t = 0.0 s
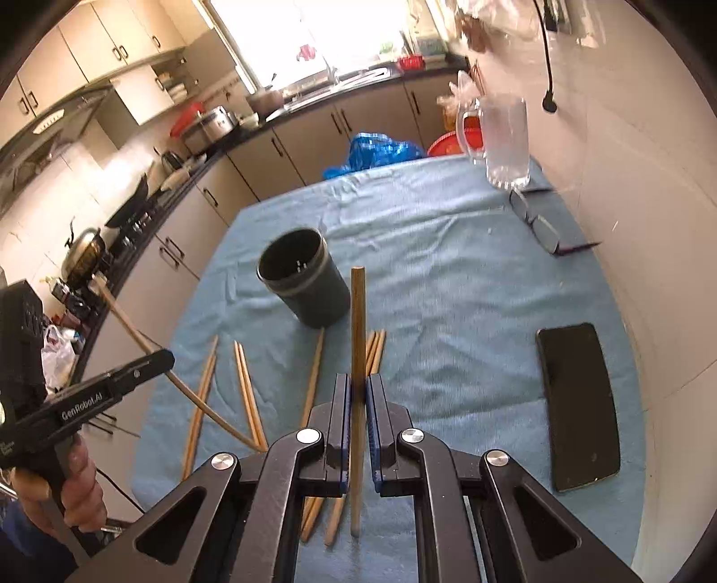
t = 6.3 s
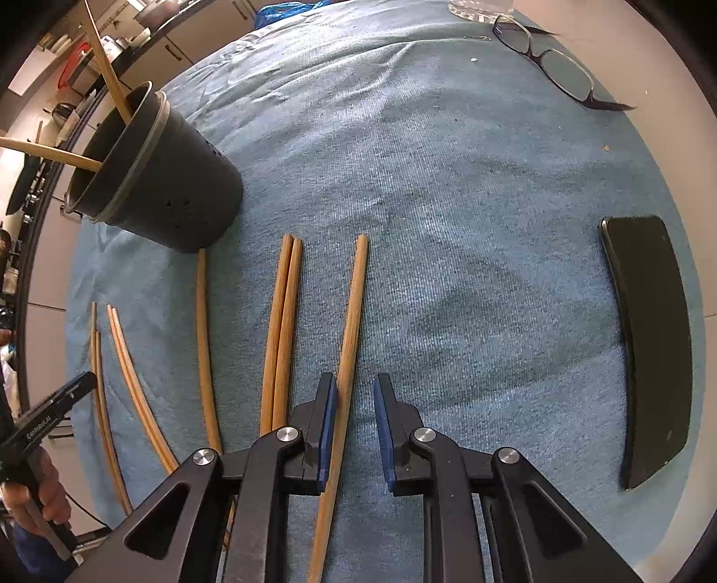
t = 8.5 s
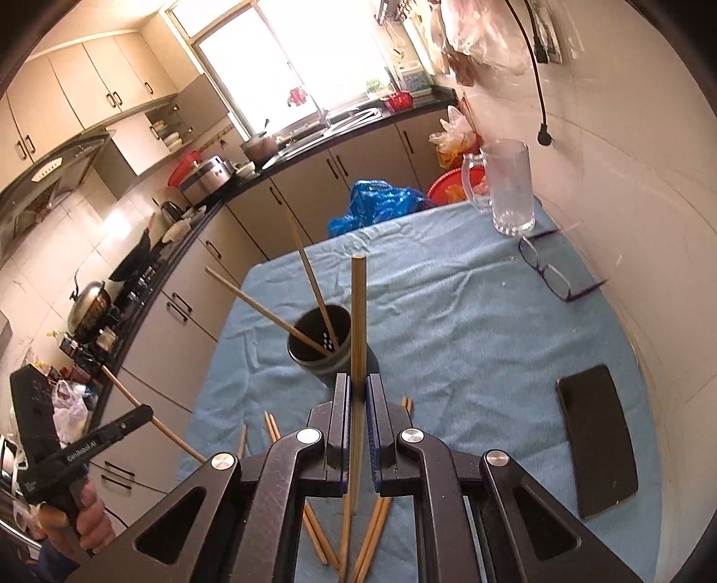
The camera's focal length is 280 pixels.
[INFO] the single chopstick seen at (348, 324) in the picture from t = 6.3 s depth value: 131 millimeters
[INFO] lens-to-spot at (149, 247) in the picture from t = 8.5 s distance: 1092 millimeters
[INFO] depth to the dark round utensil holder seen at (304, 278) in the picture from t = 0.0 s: 271 millimeters
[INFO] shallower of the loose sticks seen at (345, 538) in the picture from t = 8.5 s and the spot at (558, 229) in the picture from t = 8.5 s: the loose sticks seen at (345, 538) in the picture from t = 8.5 s
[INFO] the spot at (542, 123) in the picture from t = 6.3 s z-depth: 120 millimeters
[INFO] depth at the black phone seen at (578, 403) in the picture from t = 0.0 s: 178 millimeters
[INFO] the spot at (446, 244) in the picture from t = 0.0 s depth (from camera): 349 millimeters
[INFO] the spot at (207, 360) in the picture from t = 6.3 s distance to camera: 148 millimeters
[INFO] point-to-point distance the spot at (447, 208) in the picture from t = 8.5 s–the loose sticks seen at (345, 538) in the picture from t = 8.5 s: 580 millimeters
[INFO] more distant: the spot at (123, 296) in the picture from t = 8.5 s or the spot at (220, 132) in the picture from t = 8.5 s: the spot at (220, 132) in the picture from t = 8.5 s
